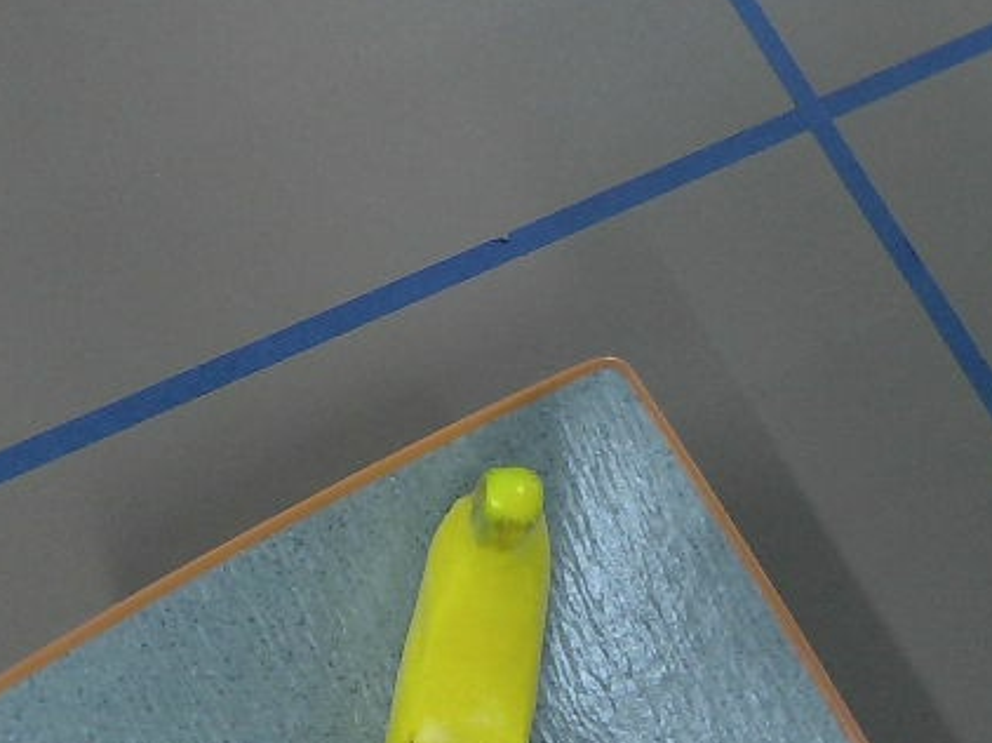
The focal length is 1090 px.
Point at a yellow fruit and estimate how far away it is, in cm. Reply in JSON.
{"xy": [468, 671], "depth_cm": 27.0}
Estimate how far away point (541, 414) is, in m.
0.32
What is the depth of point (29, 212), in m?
0.38
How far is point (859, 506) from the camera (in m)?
0.38
